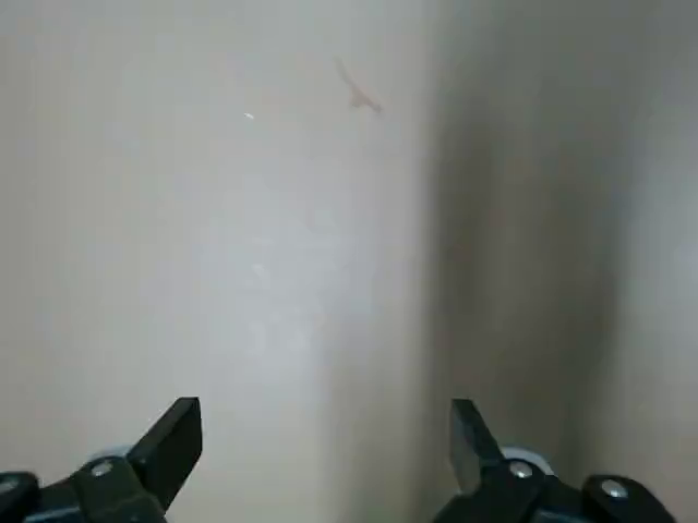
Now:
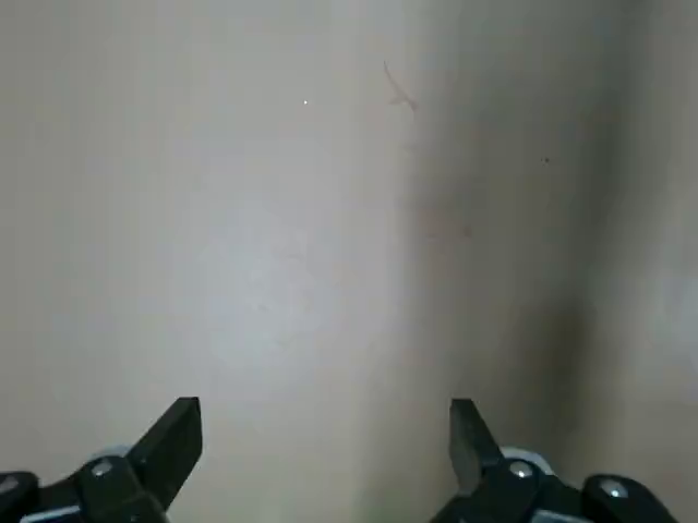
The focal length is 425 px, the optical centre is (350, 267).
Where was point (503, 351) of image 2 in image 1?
[506, 393]
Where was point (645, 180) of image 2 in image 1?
[681, 184]
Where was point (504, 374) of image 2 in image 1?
[509, 419]
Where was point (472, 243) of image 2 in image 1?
[463, 271]
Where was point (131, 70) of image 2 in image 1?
[60, 97]
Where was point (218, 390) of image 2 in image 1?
hidden
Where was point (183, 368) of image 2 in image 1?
[153, 415]
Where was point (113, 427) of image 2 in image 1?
hidden
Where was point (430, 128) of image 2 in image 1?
[402, 137]
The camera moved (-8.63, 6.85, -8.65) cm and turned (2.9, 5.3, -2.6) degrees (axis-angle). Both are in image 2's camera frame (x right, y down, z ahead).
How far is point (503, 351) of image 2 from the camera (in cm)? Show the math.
Match in image 1: (506, 393)
Lens distortion: small
With the camera's turn undone = (506, 393) rotated by (-2.9, -5.3, 2.6) degrees = (459, 419)
Disparity in y = 419 - 351 = 68 px
Pixels from centre = 419 - 267 = 152 px
Depth = (focal length * move down - pixels from centre * move ahead) / disparity = (425 * 6.85 - 152 * (-8.65)) / 68 = (2911.25 - (-1314.8)) / 68 = 4226.05 / 68 = 62.1 cm
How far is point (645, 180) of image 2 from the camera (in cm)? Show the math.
Match in image 1: (681, 184)
Lens distortion: small
With the camera's turn undone = (681, 184) rotated by (-2.9, -5.3, 2.6) degrees = (622, 224)
Disparity in y = 224 - 180 = 44 px
Pixels from centre = 224 - 267 = -43 px
Depth = (focal length * move down - pixels from centre * move ahead) / disparity = (425 * 6.85 - (-43) * (-8.65)) / 44 = (2911.25 - 371.95) / 44 = 2539.3 / 44 = 57.7 cm
